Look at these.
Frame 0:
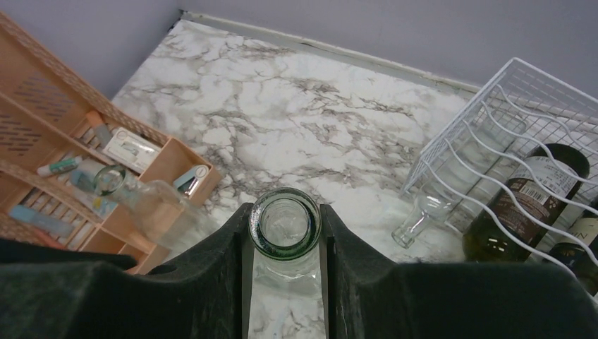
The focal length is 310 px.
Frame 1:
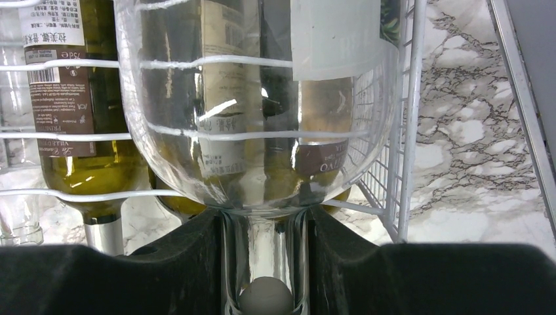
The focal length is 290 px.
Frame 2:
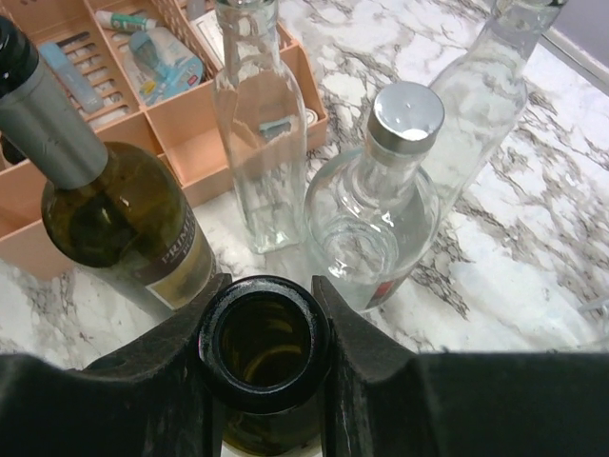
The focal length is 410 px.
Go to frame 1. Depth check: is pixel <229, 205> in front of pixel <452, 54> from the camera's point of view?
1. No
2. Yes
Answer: 2.
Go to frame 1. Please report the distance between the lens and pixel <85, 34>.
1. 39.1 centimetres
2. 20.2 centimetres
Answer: 2.
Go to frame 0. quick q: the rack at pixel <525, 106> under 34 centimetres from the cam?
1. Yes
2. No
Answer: 2.
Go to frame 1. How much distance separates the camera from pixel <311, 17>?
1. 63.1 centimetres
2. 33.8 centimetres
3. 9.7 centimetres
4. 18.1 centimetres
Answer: 3.
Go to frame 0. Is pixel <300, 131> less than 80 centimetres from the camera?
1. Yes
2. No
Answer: 1.
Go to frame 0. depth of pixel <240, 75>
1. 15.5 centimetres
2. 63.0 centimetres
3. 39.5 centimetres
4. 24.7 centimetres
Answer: 2.
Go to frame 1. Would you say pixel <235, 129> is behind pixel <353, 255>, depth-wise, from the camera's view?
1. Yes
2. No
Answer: 1.
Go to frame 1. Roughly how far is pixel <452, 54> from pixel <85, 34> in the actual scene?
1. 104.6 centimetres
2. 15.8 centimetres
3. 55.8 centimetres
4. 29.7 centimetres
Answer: 4.
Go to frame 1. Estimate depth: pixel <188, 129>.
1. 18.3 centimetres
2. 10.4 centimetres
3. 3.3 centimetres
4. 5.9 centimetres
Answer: 2.
